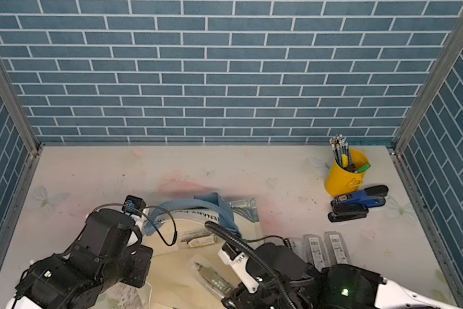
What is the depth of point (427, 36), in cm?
100.2
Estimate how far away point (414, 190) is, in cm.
119.4
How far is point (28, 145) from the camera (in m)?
1.250
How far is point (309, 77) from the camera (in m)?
1.092
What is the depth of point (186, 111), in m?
1.187
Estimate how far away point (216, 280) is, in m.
0.738
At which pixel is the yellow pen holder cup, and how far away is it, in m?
(340, 182), 1.046 m
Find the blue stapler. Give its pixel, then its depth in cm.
(375, 195), 107.2 cm
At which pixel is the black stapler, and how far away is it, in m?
(341, 212), 1.048 m
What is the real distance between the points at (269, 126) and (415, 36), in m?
0.461
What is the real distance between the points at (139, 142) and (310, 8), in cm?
66.6
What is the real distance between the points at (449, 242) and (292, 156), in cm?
49.4
